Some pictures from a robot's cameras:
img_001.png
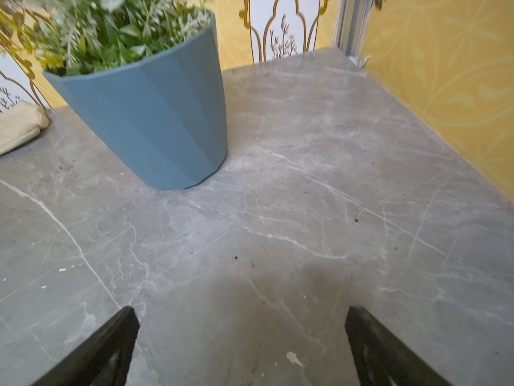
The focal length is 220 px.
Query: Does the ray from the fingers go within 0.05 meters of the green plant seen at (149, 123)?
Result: no
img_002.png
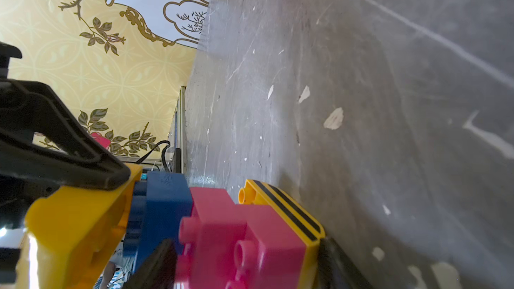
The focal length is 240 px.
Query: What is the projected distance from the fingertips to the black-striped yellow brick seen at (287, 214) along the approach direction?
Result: 0.006 meters
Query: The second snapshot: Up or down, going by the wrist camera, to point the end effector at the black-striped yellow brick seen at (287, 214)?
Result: up
